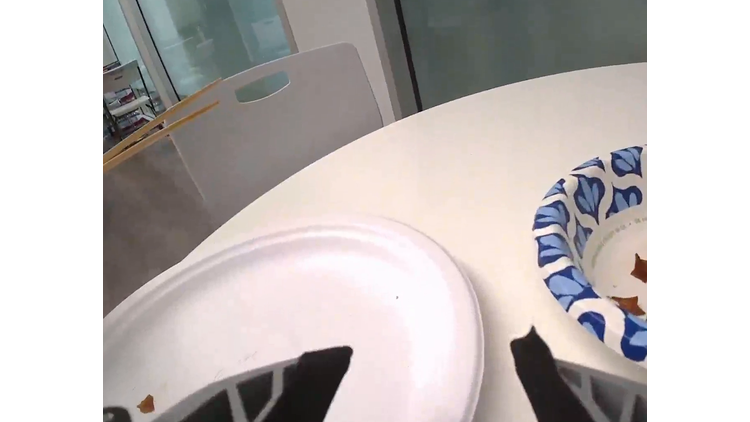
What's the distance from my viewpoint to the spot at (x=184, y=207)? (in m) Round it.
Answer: 2.6 meters.
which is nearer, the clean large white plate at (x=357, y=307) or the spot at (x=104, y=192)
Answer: The clean large white plate at (x=357, y=307).
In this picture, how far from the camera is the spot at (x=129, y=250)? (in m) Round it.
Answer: 2.3 meters.
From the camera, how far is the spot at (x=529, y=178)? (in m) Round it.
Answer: 0.3 meters.
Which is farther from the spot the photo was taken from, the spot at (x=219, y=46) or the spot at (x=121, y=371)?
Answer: The spot at (x=219, y=46).
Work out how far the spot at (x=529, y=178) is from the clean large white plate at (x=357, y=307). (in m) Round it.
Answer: 0.2 meters.
